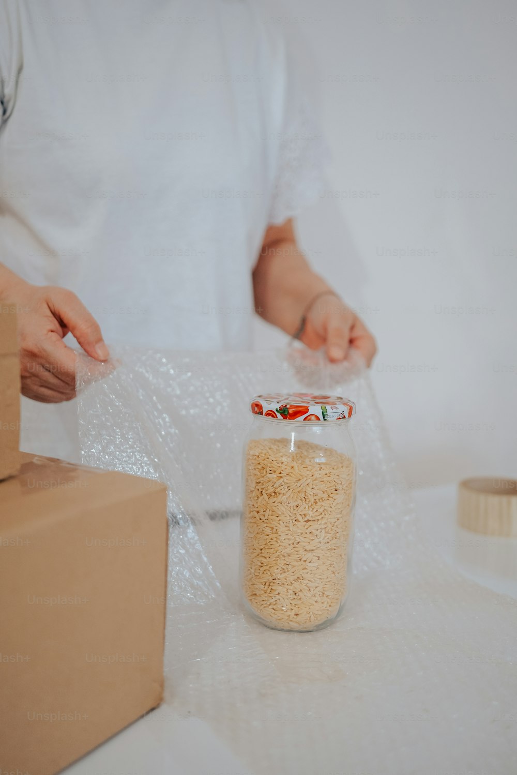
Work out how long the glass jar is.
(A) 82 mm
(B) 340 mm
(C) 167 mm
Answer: (C) 167 mm
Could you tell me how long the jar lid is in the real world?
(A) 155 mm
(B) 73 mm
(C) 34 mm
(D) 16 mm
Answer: (B) 73 mm
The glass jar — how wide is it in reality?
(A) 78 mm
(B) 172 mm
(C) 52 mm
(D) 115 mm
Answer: (A) 78 mm
